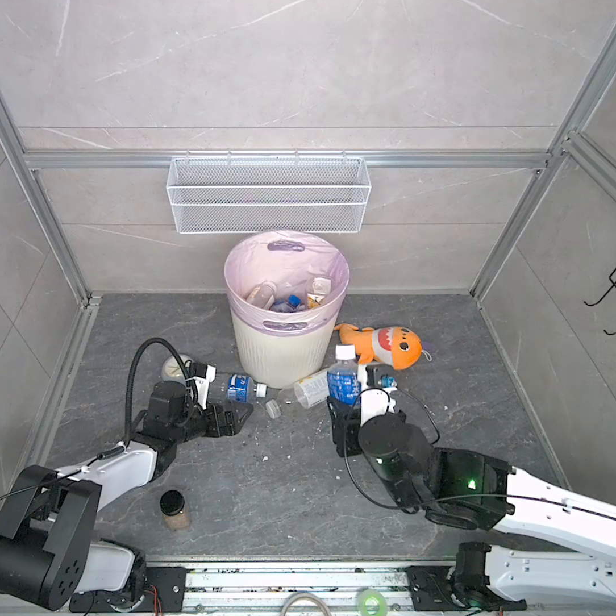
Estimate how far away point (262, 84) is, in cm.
82.1
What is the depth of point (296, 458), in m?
0.91
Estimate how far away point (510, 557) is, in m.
0.62
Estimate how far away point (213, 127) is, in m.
0.89
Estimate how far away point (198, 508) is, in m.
0.85
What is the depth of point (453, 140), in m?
0.92
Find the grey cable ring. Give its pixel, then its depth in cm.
(304, 595), 73.1 cm
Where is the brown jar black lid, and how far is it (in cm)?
(171, 502), 76.6 cm
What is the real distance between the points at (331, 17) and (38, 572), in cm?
92.7
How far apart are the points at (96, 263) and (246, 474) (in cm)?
71.7
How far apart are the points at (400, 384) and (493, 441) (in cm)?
23.3
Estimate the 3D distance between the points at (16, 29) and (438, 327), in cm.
115.6
